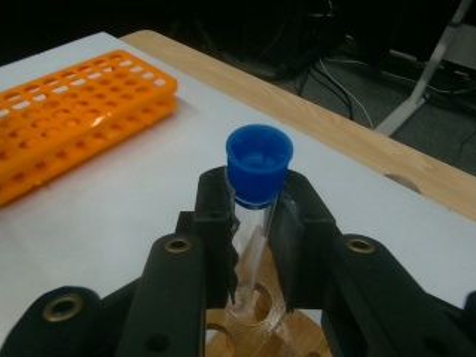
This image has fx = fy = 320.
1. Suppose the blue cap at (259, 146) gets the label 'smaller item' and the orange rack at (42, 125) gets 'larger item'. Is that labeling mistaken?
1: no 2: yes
1
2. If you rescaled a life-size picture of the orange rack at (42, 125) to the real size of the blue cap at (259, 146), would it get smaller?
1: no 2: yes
2
